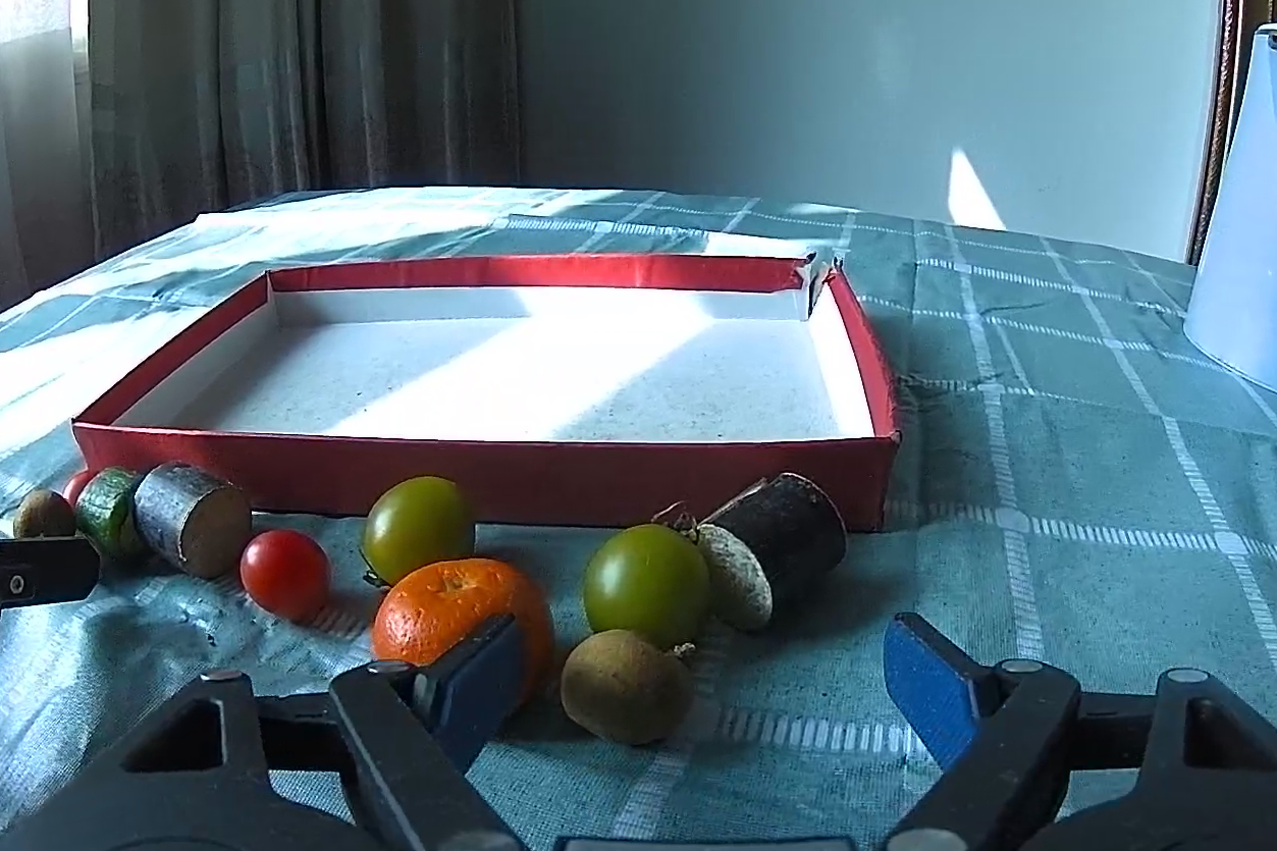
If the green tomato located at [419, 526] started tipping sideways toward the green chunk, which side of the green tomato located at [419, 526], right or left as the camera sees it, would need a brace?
left
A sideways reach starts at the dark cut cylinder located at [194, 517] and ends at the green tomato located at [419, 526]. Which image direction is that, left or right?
right
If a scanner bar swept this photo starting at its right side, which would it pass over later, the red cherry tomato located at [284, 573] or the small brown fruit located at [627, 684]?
the red cherry tomato
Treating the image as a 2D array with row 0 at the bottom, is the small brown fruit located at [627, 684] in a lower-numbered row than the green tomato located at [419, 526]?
yes
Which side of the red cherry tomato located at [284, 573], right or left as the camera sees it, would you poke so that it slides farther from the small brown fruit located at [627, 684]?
right
